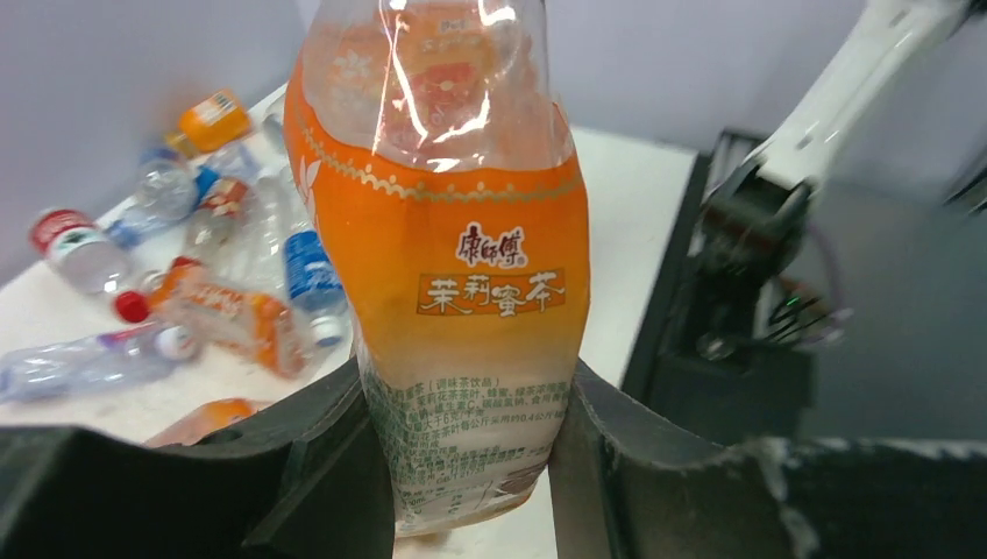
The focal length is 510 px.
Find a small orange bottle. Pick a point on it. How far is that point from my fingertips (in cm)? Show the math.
Where the fingertips would meet: at (473, 343), depth ≈ 14.9 cm
Small orange bottle: at (214, 122), depth ≈ 72.3 cm
Forward = object depth - fingertip depth = 72.3 - 14.9 = 57.4 cm
Right of the fingertips ≈ -39.5 cm
Down from the fingertips ≈ -25.3 cm
Distance = √(forward² + right² + down²) = √(57.4² + (-39.5)² + (-25.3)²) = 74.1 cm
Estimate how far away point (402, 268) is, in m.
0.072
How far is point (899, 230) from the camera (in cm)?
58.6
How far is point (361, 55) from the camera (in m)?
0.076
